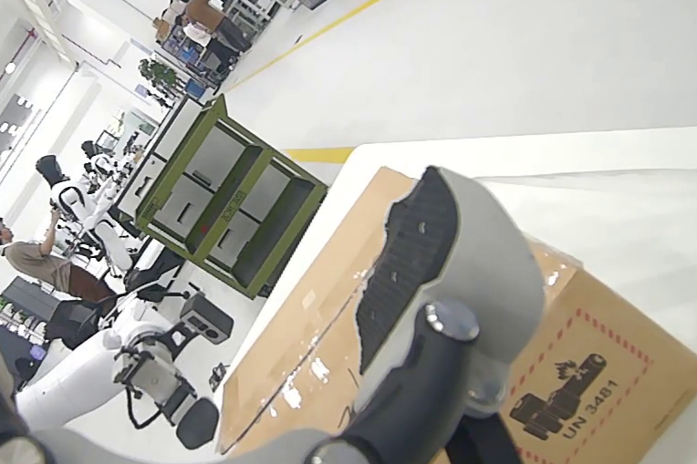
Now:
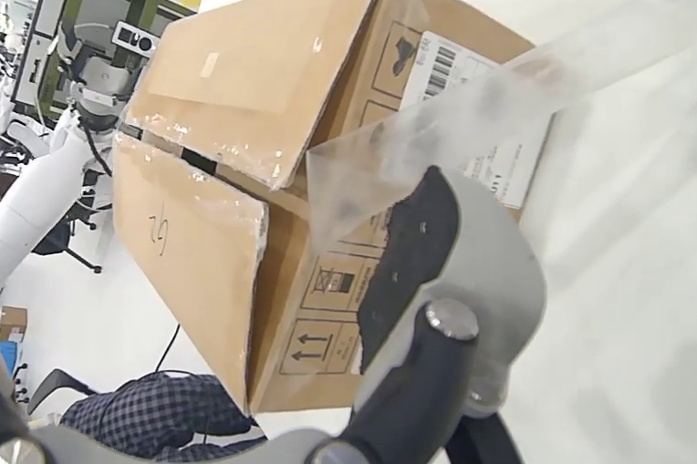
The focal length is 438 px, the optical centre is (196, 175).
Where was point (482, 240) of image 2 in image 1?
on the gripper
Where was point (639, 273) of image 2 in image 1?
out of view
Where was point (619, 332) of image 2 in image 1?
out of view
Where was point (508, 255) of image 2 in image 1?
on the gripper
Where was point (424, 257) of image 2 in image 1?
on the gripper
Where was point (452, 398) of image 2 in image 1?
on the gripper
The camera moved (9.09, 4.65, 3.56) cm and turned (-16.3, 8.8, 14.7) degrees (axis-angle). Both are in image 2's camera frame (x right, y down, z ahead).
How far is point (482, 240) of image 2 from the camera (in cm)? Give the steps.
Match in image 1: it moves with the camera, so can't triangulate
Depth ≈ 7.9 cm
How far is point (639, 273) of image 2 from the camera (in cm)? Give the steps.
Match in image 1: out of view, so can't triangulate
Depth ≈ 20.7 cm
